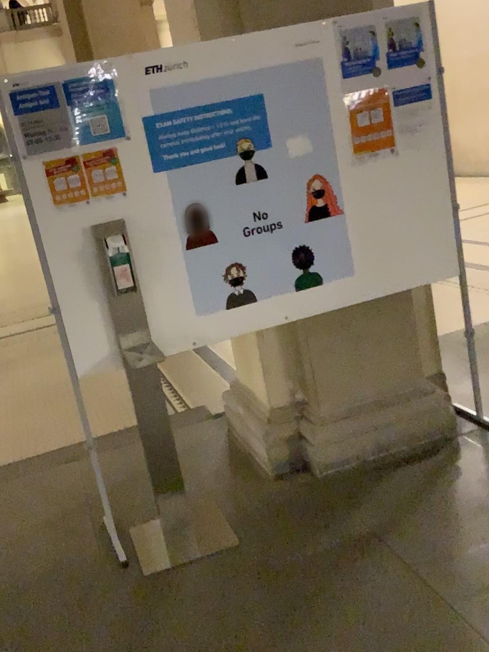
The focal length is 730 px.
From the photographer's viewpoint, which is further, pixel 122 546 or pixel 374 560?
pixel 122 546

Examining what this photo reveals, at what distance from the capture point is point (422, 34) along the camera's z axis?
313 cm

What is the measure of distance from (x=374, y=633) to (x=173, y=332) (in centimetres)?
136

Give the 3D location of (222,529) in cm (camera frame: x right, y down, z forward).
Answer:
(-9, 84, 306)

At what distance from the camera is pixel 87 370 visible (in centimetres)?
294

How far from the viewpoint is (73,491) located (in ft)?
12.1

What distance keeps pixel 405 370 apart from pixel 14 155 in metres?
1.99

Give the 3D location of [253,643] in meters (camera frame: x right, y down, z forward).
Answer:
(0.03, 1.01, 2.36)

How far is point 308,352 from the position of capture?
3377 mm

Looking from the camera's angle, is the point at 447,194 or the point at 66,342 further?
the point at 447,194

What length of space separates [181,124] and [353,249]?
94cm

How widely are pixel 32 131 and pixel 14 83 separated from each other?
0.62 ft

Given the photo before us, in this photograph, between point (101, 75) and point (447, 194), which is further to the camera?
point (447, 194)

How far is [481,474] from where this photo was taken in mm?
3135

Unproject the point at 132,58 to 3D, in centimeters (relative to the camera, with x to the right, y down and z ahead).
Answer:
(-43, -104, 280)

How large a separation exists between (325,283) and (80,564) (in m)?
1.57

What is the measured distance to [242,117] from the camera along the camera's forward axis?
2948 mm

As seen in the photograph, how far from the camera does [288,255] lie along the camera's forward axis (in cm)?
314

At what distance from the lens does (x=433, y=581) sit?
2.51 metres

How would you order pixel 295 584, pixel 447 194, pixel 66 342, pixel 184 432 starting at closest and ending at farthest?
pixel 295 584 → pixel 66 342 → pixel 447 194 → pixel 184 432

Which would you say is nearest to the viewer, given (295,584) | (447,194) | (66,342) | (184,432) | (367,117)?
(295,584)

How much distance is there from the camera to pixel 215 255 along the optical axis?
9.95 ft

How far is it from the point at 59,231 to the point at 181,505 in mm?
1359
